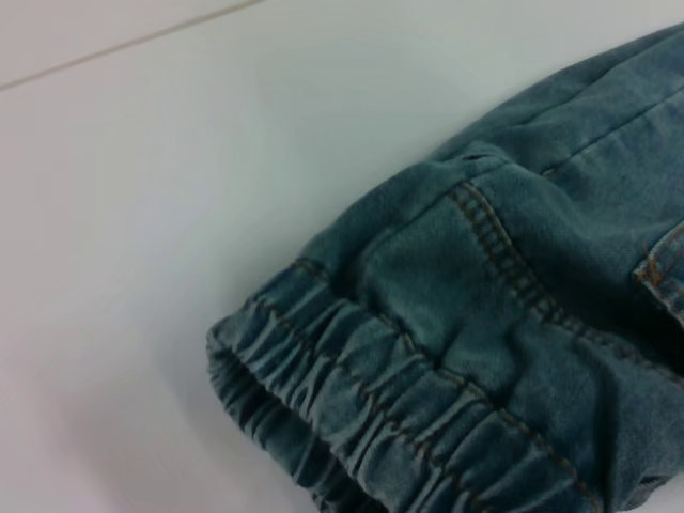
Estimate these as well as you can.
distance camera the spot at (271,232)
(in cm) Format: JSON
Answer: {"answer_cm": 26.4}
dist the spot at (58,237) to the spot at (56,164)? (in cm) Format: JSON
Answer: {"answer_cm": 3.5}
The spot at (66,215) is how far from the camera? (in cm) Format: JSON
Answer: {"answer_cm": 25.8}
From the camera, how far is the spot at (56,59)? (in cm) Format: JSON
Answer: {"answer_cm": 29.5}
